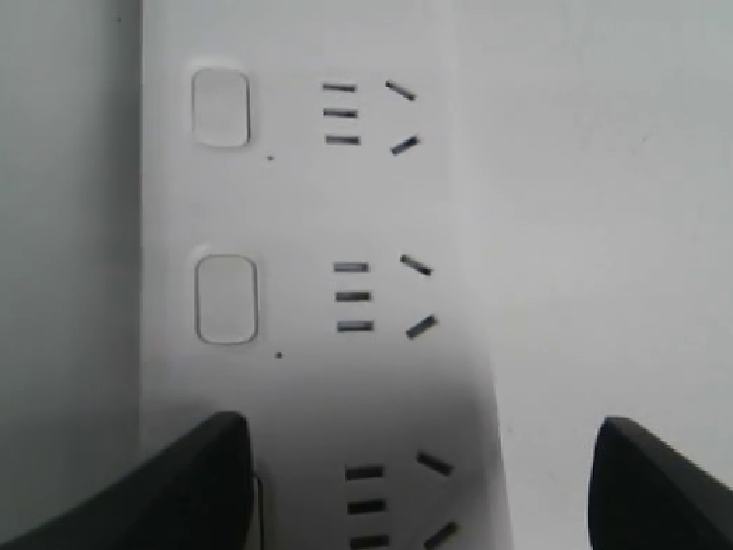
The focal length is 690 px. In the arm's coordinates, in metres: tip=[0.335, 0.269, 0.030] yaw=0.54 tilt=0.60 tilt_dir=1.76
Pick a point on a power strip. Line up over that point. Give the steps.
Power strip: pixel (306, 302)
Spot straight below the gripper: (403, 495)
Error right in the image ≈ -0.020 m
Error up in the image ≈ 0.037 m
Image right, in the arm's axes = (cos(yaw), sin(yaw)) = (cos(0.54), sin(0.54)) = (0.858, 0.514)
Image up, in the arm's axes = (-sin(yaw), cos(yaw)) = (-0.514, 0.858)
Move = error right × image right + error up × image up = -0.020 × (0.858, 0.514) + 0.037 × (-0.514, 0.858) = (-0.036, 0.021) m
New position = tip + move = (0.335, 0.269) + (-0.036, 0.021) = (0.299, 0.290) m
Length of the move = √((-0.036)² + 0.021²) = 0.042 m
Lined up already (within 0.02 m)? 0.042 ≥ 0.02, so no
